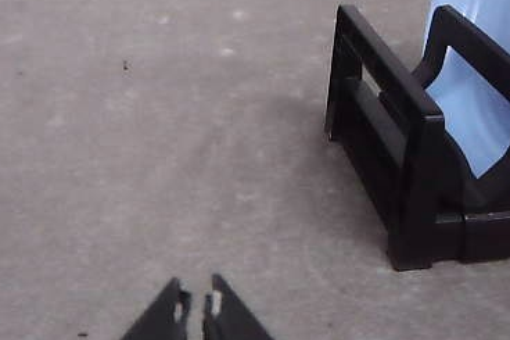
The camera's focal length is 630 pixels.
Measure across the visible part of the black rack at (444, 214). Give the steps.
Real size ~ 12.2 cm
Opposite edges: (457, 13), (483, 260)
Size in the image = sqrt((483 - 457)**2 + (260 - 13)**2) = 248 px
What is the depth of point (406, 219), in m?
0.267
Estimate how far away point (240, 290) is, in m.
0.272
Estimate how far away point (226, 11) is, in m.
0.540
